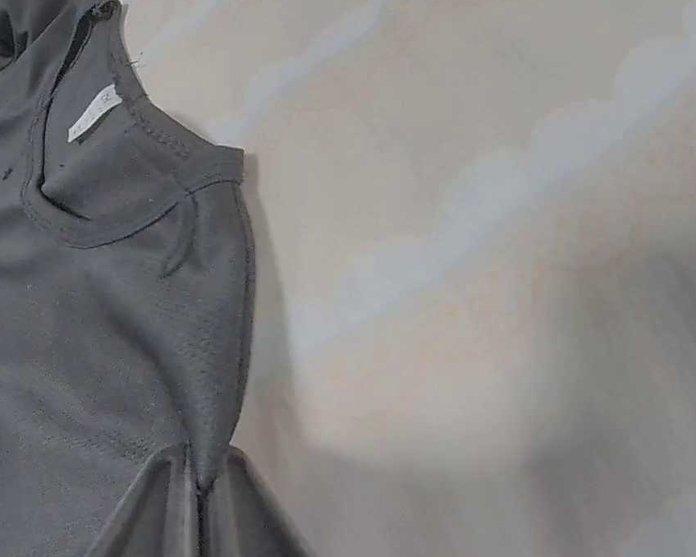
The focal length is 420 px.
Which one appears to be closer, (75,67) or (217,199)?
(217,199)

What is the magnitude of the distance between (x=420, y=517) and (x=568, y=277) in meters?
0.054

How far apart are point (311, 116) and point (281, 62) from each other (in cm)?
2.9

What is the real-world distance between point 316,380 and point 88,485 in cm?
6.9

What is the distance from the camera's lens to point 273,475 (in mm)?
93

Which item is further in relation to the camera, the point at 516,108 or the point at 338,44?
the point at 338,44

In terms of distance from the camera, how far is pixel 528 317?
89 millimetres

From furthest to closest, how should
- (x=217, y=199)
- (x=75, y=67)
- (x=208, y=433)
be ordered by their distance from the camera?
(x=75, y=67), (x=217, y=199), (x=208, y=433)

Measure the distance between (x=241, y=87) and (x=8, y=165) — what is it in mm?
138

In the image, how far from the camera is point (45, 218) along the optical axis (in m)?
0.135

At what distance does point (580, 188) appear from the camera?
93 millimetres

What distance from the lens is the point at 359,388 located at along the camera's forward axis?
9.5 centimetres

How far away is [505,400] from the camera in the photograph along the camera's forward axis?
0.280 feet

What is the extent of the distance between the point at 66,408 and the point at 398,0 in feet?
0.543

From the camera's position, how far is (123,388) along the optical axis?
104 mm

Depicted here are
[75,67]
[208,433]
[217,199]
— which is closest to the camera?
[208,433]

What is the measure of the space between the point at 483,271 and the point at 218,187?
7.3 centimetres

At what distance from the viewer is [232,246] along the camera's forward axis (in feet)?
0.354

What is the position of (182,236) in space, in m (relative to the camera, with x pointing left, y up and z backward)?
(0.045, 0.012, -0.113)

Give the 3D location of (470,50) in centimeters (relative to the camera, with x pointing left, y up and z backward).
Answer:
(-3.7, 6.0, -11.1)

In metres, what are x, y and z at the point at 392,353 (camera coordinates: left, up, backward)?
(-0.010, -0.016, -0.095)

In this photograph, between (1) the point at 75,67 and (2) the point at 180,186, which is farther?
(1) the point at 75,67

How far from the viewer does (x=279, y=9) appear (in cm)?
14.3
